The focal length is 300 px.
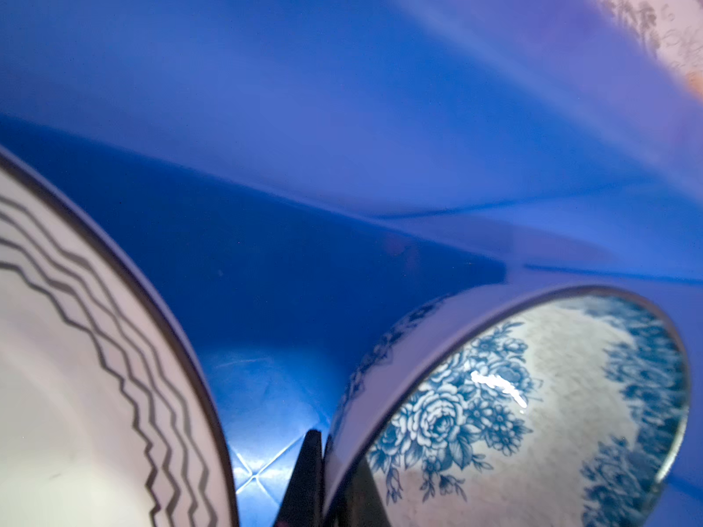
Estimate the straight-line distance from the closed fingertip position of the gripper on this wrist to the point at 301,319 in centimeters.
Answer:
4.5

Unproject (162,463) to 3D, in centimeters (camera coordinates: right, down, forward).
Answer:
(-5.1, 5.0, 7.4)

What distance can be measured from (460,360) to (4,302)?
14.2 centimetres

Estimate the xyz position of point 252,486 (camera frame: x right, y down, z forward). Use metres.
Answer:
(-0.042, 0.088, 0.118)

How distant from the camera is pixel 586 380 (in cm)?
10.7

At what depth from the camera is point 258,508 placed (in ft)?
0.395

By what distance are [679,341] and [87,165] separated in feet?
0.576

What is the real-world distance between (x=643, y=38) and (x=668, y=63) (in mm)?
32

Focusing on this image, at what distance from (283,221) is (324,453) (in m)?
0.074

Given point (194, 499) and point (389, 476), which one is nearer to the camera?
point (194, 499)

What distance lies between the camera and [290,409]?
0.122m

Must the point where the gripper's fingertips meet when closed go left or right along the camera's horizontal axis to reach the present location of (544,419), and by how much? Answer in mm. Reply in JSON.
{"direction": "right", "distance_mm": 82}

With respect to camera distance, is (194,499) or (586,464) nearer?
(194,499)

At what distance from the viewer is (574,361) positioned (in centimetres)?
10.7

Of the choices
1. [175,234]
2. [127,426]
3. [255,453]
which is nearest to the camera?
[127,426]

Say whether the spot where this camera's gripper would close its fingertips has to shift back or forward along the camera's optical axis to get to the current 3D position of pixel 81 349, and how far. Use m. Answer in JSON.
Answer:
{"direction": "back", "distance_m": 0.022}

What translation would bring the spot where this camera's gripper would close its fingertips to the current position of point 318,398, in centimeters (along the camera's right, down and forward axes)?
(-0.8, 0.1, 3.5)

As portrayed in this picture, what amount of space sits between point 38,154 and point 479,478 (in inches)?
7.23

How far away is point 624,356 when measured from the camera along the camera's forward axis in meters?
0.097

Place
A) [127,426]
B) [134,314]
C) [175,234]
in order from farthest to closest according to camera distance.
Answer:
[175,234] > [127,426] > [134,314]

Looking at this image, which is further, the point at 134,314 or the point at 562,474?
the point at 562,474

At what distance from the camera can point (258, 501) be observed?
0.120 m

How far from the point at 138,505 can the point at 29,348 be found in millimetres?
51

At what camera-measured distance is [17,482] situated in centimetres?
7.2

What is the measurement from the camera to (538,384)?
0.118 metres

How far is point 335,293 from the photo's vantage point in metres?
0.125

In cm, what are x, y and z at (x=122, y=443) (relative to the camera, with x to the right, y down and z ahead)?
(-6.4, 4.7, 7.6)
